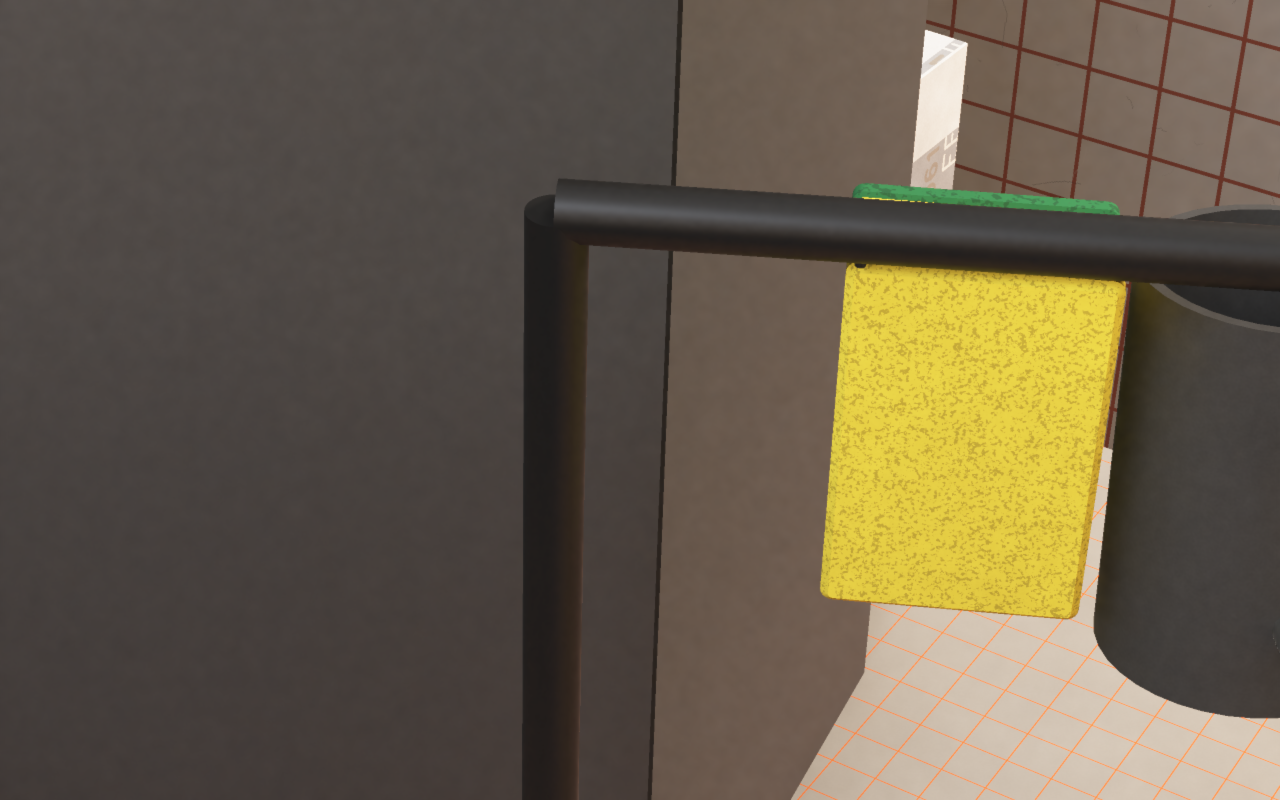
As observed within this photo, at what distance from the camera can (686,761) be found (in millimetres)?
956

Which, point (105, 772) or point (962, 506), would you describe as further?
point (105, 772)

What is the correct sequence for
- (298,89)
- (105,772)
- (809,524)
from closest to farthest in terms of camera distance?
(298,89)
(105,772)
(809,524)

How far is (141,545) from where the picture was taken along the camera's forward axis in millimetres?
803

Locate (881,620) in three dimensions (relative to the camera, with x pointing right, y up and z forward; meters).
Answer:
(0.108, -0.098, 1.216)

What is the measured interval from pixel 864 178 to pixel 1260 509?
0.359 metres

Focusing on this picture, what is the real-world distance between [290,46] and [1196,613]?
278 mm

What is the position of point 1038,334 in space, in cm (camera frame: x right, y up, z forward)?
(9.2, 1.5, 62.7)

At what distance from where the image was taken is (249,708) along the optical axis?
2.780 ft

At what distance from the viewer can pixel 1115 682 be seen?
1.184 metres

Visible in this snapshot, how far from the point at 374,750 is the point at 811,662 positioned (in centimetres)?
26.9

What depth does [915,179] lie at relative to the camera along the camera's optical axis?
1264 millimetres

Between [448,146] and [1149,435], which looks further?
[448,146]

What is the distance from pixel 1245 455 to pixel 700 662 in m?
0.332

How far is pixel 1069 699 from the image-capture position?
117.4 cm

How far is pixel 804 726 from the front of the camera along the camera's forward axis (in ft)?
3.629

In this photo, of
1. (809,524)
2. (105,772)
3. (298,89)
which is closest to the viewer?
(298,89)

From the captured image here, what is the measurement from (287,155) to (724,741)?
1.122 feet

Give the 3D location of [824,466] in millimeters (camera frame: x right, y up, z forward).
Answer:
(70, -25, 1032)

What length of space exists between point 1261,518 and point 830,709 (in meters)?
0.508

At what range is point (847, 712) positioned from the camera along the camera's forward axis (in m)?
1.163

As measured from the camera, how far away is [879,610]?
48.09 inches

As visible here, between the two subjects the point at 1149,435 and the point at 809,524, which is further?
the point at 809,524
